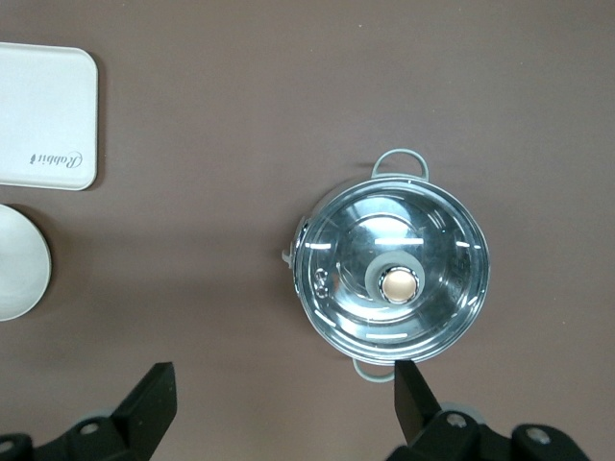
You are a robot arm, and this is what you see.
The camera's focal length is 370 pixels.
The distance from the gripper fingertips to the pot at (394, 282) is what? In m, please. 0.274 meters
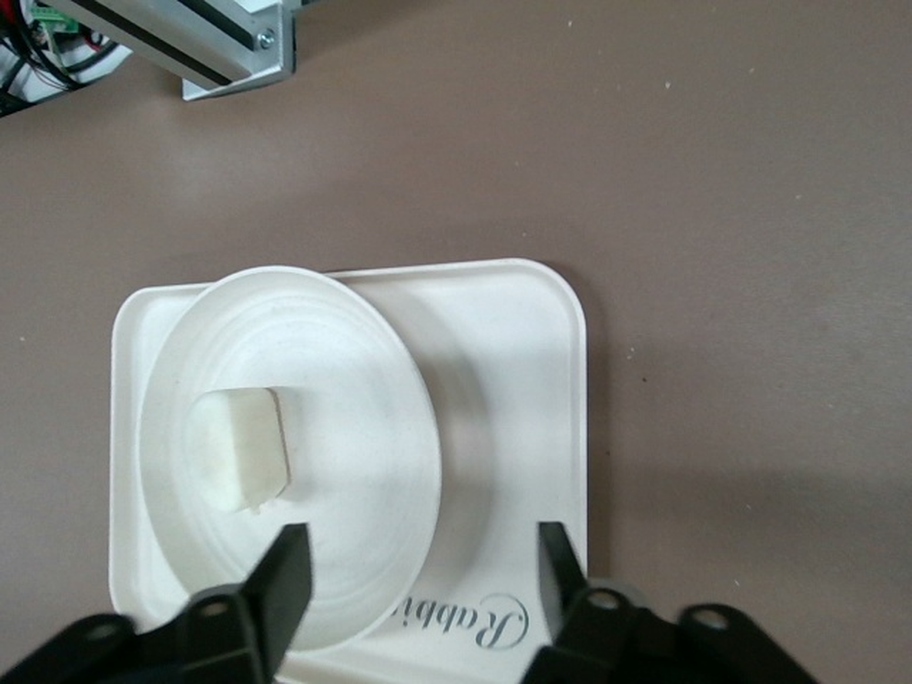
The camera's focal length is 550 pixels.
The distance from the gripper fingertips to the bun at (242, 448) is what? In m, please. 0.150 meters
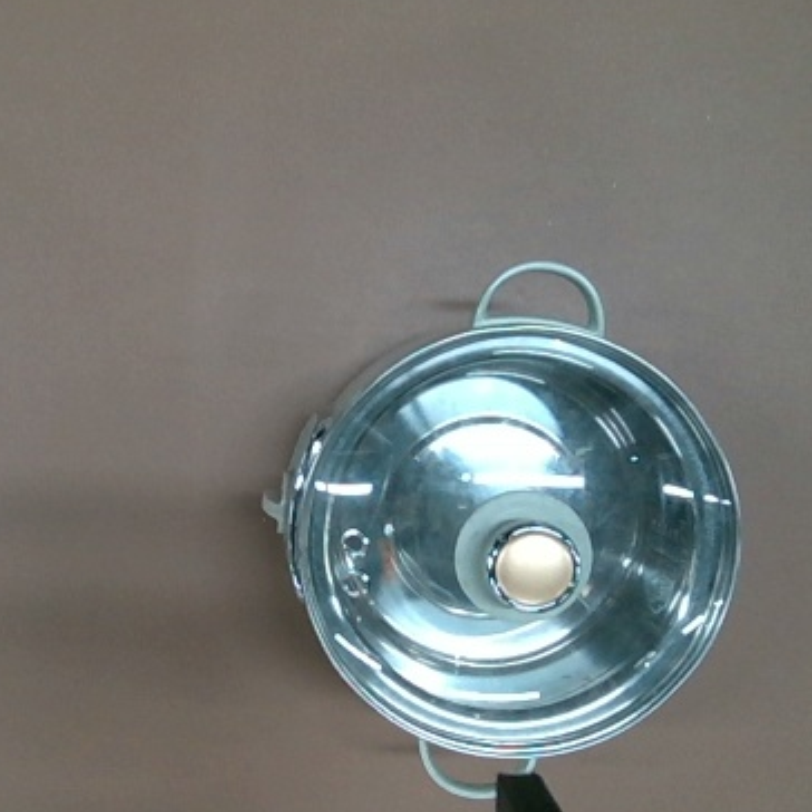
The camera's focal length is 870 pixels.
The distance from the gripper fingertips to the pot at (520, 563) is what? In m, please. 0.284 meters
